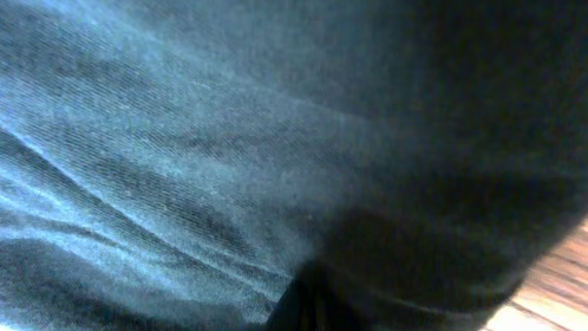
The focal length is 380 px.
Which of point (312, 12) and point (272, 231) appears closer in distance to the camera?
point (312, 12)

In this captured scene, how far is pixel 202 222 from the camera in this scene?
0.09 metres

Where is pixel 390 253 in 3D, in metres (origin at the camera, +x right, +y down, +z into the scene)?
(0.021, 0.019, 0.083)

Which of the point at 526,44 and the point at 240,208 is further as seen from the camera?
the point at 240,208

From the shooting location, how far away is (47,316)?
12.2 centimetres

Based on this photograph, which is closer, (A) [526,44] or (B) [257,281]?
(A) [526,44]

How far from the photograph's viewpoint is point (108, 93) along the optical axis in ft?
0.29

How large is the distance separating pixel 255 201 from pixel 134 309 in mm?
60

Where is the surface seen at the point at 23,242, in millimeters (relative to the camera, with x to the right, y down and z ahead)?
(-82, 23, 120)

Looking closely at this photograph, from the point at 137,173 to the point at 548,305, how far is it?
0.10 metres

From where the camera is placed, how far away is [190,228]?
0.10 meters

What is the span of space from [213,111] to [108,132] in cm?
2.7

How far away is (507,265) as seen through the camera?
7.6 centimetres

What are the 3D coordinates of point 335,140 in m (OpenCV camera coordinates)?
(0.009, -0.005, 0.077)

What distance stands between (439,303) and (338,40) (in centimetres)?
6.1

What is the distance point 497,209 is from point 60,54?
0.10 m

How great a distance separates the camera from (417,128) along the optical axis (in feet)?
0.23

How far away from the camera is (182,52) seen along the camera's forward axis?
7.8cm

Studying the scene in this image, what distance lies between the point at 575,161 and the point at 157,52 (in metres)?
0.08

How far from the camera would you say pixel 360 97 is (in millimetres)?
71

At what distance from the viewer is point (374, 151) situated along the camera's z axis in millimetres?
75
